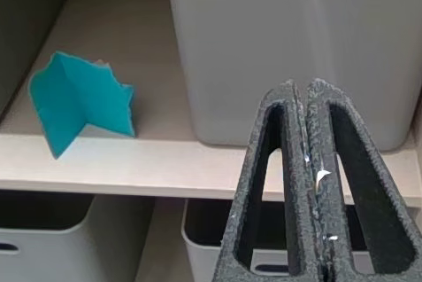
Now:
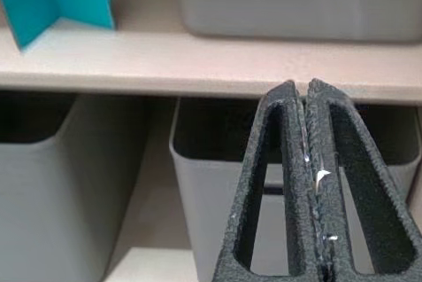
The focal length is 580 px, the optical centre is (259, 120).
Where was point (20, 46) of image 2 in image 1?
[55, 153]
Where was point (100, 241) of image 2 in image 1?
out of view
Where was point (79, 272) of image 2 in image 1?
out of view
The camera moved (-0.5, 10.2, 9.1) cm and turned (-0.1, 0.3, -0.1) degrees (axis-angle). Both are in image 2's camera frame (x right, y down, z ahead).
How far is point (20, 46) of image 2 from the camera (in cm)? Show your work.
In image 1: (55, 153)
Lens distortion: small
Corrected for the turn = (55, 153) rotated by (0.1, -0.3, 0.1) degrees = (52, 152)
Shift in y = 152 − 46 = 106 px
Pixels from centre = 152 − 120 = 32 px
Depth = (focal length × move down − pixels from centre × move ahead) / shift = (580 × 10.2 − 32 × 9.1) / 106 = (5916 − 291.2) / 106 = 5624.8 / 106 = 53.1 cm
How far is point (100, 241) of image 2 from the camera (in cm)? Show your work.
In image 1: out of view, so can't triangulate
Depth by eye ≈ 75.9 cm
